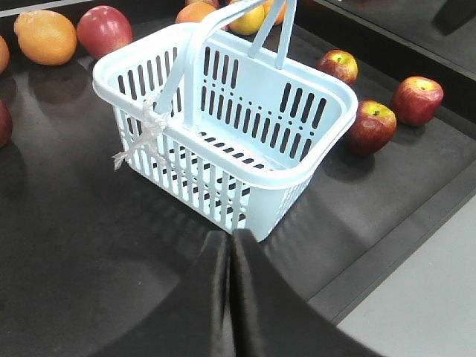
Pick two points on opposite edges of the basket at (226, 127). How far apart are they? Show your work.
Actual size ≈ 27.2 cm
Endpoints: (135, 170), (333, 77)
Size in pixels = √((333 - 135)² + (170 - 77)²) = 219 px
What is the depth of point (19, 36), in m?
0.621
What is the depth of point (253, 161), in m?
0.535
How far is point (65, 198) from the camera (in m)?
0.469
